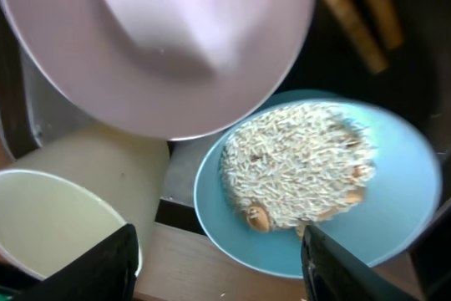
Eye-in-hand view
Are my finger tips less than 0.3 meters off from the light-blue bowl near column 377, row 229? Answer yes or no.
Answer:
yes
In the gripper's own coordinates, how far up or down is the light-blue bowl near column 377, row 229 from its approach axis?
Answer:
down by 0.037 meters
